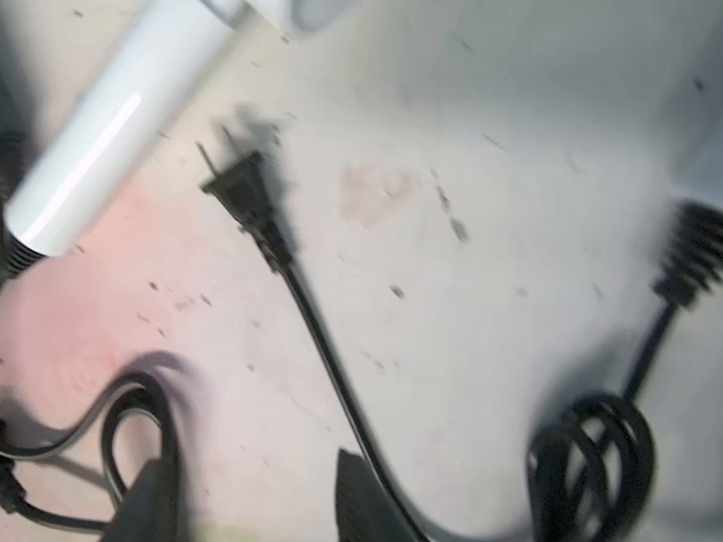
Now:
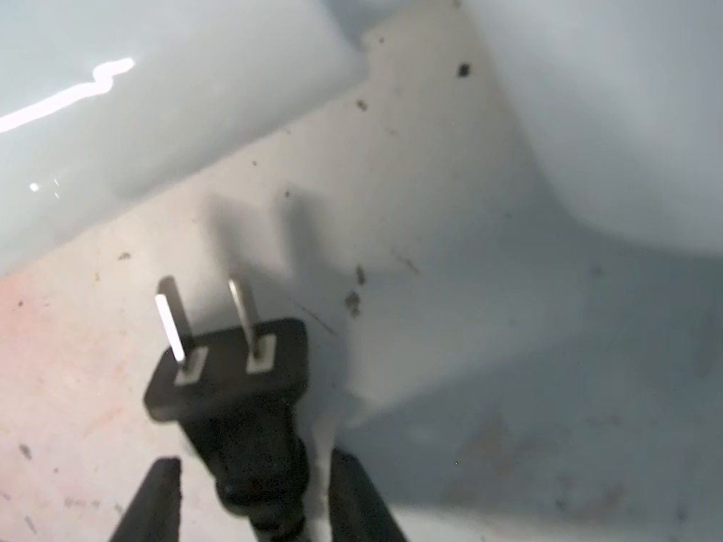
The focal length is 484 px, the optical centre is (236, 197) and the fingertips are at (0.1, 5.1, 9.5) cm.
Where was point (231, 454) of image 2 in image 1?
[238, 203]
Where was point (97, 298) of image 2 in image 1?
[176, 186]
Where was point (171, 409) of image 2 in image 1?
[209, 188]
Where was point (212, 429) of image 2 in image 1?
[229, 193]
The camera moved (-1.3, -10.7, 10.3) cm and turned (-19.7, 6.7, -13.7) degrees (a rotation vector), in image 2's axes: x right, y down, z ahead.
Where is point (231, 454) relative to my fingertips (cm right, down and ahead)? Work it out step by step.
Match in image 1: (238, 203)
Lens distortion: small
Without the rotation = (238, 203) rotated by (19.7, -6.7, 13.7) degrees = (199, 25)
Parallax in y = 25 − 454 = -429 px
Pixels from centre = 25 − 197 = -172 px
Depth = (focal length × move down − pixels from centre × move ahead) / parallax = (484 × (-10.7) − (-172) × 10.3) / (-429) = (-5178.8 − (-1771.6)) / (-429) = -3407.2 / (-429) = 7.9 cm
Right of the camera ≈ -0.1 cm
Down from the camera ≈ 3.9 cm
Offset = (right, down, depth) − fingertips = (-0.1, 3.9, 7.9) − (0.1, 5.1, 9.5) = (-0.2, -1.2, -1.6) cm
Would the fingertips close on that exact spot? maybe
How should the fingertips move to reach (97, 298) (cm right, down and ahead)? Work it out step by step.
Match in image 1: (176, 186)
Lens distortion: small
Without the rotation = (176, 186) rotated by (19.7, -6.7, 13.7) degrees = (137, -13)
Parallax in y = -13 − 298 = -311 px
Pixels from centre = -13 − 197 = -210 px
Depth = (focal length × move down − pixels from centre × move ahead) / parallax = (484 × (-10.7) − (-210) × 10.3) / (-311) = (-5178.8 − (-2163)) / (-311) = -3015.8 / (-311) = 9.7 cm
Right of the camera = (x − centre x) × depth / focal length = (97 − 236) × 9.7 / 484 = -2.8 cm
Down from the camera = (y − centre y) × depth / focal length = (298 − 197) × 9.7 / 484 = 2.0 cm
Offset = (right, down, depth) − fingertips = (-2.8, 2.0, 9.7) − (0.1, 5.1, 9.5) = (-2.9, -3.1, 0.2) cm
Would the fingertips close on that exact spot? no
